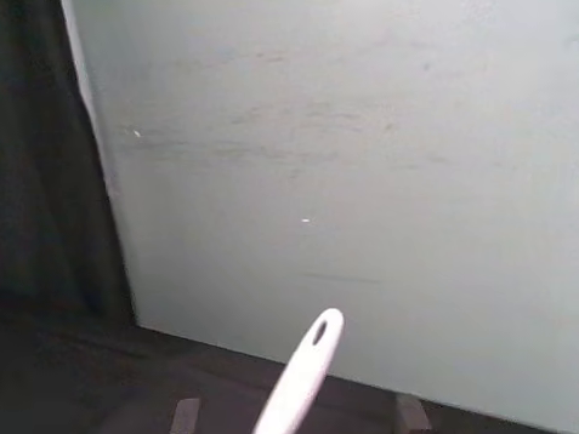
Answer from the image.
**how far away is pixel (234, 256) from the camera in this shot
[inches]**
Around 32.7 inches.

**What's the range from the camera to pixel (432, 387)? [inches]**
Somewhere near 28.7 inches.

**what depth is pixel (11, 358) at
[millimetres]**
The camera is 482 millimetres from pixel (11, 358).

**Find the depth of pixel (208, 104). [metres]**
I'd say 0.762 metres.

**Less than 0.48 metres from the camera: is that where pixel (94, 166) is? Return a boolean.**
false

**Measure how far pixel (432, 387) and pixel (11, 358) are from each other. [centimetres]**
That's roughly 58.0 centimetres.

